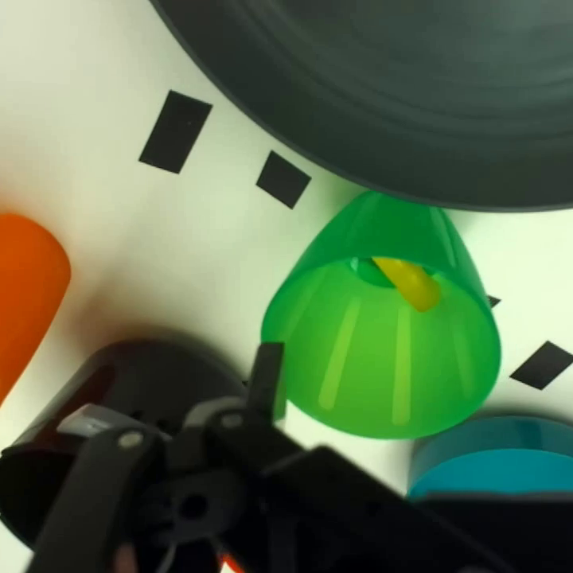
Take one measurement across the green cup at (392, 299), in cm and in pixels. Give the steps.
Actual size ~ 8.9 cm
Endpoints: (357, 435), (418, 203)
Size in the image = sqrt((418 - 357)**2 + (435 - 203)**2) = 240 px
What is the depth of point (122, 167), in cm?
25.8
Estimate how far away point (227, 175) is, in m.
0.252
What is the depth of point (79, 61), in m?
0.235
